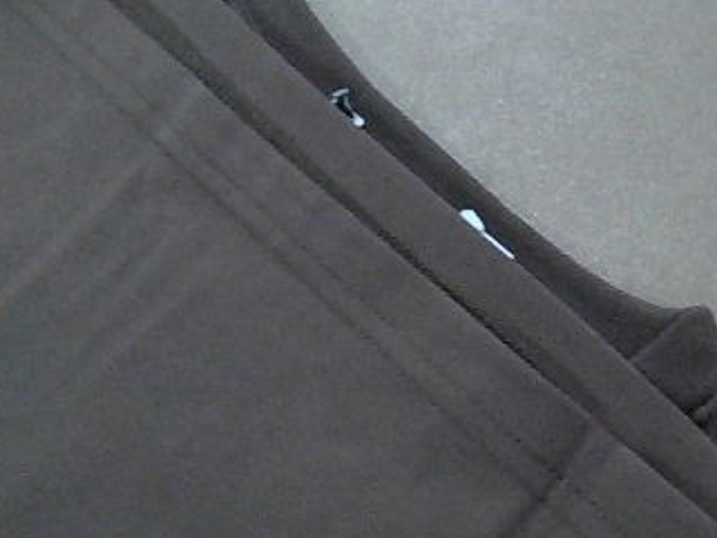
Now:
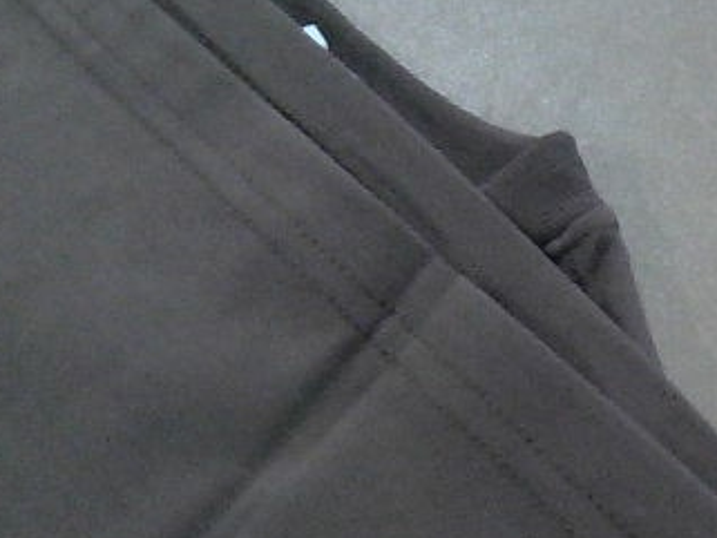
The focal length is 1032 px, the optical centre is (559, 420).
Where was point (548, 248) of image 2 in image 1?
[696, 416]
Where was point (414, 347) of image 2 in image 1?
[581, 506]
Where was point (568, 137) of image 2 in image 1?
[707, 311]
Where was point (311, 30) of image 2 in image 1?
[468, 214]
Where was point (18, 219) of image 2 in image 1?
[228, 396]
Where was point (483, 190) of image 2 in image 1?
[636, 365]
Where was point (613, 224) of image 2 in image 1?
out of view
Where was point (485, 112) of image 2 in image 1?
[628, 285]
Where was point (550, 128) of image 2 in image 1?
[687, 298]
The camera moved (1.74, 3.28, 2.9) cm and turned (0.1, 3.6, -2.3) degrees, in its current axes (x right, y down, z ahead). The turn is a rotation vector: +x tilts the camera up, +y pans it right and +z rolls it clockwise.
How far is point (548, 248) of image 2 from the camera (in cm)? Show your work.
In image 1: (696, 416)
Lens distortion: small
With the camera's turn undone = (696, 416) rotated by (-0.1, -3.6, 2.3) degrees = (631, 422)
Parallax in y = 422 - 248 = 174 px
Pixels from centre = 422 - 420 = 2 px
Depth = (focal length × move down - pixels from centre × move ahead) / parallax = (1032 × 3.28 - 2 × 2.9) / 174 = (3384.96 - 5.8) / 174 = 3379.16 / 174 = 19.4 cm
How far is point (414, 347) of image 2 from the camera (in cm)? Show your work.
In image 1: (581, 506)
Lens distortion: small
With the camera's turn undone = (581, 506) rotated by (-0.1, -3.6, 2.3) degrees = (513, 507)
Parallax in y = 507 - 347 = 160 px
Pixels from centre = 507 - 420 = 87 px
Depth = (focal length × move down - pixels from centre × move ahead) / parallax = (1032 × 3.28 - 87 × 2.9) / 160 = (3384.96 - 252.3) / 160 = 3132.66 / 160 = 19.6 cm
